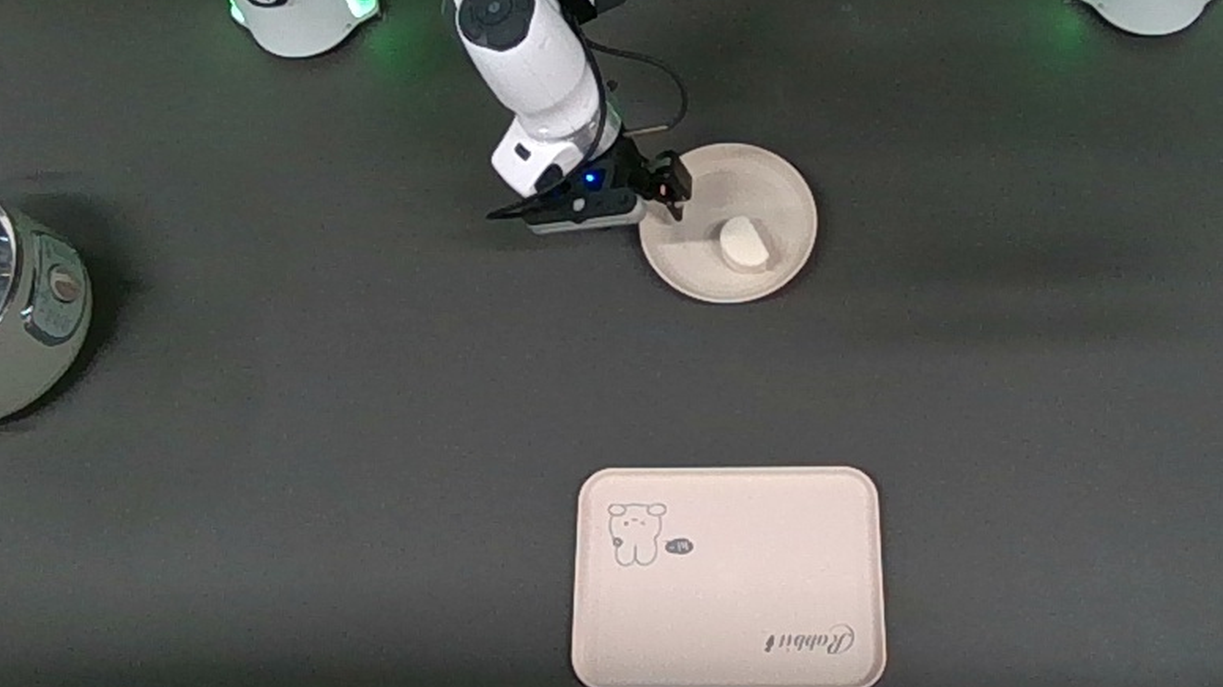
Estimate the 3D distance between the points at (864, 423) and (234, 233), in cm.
75.0
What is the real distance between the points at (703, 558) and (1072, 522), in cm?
37.1
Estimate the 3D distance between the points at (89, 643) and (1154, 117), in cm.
127.9
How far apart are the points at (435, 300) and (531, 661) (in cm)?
40.7
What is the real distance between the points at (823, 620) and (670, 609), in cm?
15.1
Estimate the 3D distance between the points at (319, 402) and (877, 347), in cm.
60.4
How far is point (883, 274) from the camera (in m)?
1.134
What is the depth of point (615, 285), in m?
1.144
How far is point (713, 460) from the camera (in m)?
1.070
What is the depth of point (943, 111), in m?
1.201
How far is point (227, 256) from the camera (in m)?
1.174
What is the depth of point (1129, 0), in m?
1.197
